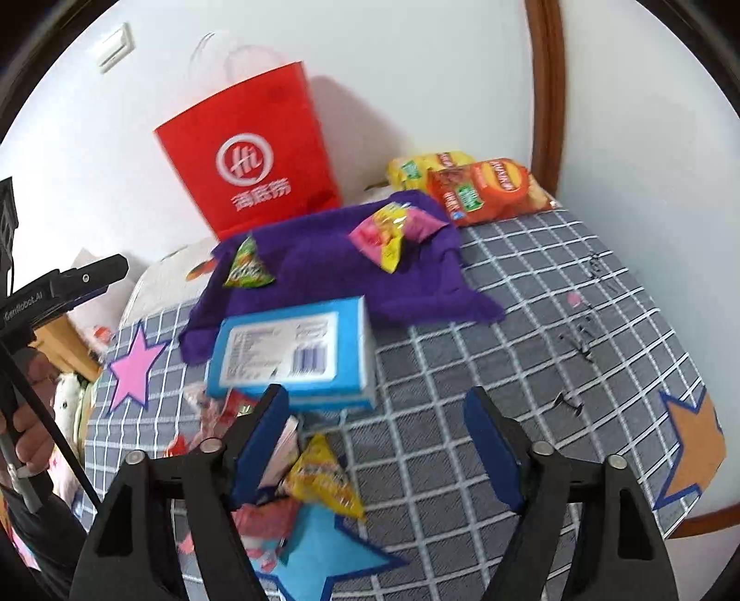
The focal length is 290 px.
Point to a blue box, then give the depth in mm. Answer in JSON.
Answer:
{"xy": [296, 351], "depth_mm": 234}

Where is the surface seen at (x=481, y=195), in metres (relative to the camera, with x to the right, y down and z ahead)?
(0.153, -0.172, 0.367)

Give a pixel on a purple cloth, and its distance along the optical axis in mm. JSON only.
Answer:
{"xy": [323, 268], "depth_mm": 377}

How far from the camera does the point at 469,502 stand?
18.1cm

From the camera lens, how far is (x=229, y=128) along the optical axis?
0.292 meters

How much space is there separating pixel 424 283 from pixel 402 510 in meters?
0.233

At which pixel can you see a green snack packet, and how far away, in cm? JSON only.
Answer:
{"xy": [247, 266], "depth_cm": 35.4}

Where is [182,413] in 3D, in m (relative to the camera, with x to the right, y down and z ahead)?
(-0.234, 0.120, 0.274)

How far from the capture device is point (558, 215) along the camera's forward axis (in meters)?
0.377

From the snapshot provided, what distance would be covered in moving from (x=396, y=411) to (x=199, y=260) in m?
0.479

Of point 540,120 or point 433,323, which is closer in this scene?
point 433,323

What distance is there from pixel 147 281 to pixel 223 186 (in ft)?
1.056

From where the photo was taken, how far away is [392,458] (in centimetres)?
21.8

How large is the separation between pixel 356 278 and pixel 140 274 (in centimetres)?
60.8

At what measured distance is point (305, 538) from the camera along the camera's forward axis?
0.589 feet

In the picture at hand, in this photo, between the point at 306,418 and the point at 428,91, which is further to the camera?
the point at 428,91

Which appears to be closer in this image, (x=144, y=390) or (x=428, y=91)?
(x=144, y=390)

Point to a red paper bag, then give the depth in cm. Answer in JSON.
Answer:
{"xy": [254, 152], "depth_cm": 33.1}

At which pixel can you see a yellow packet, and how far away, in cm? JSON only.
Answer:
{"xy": [323, 481], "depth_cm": 18.7}

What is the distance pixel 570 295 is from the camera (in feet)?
0.923

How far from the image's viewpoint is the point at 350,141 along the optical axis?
18.12 inches

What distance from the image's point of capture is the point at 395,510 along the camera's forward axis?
0.616 ft
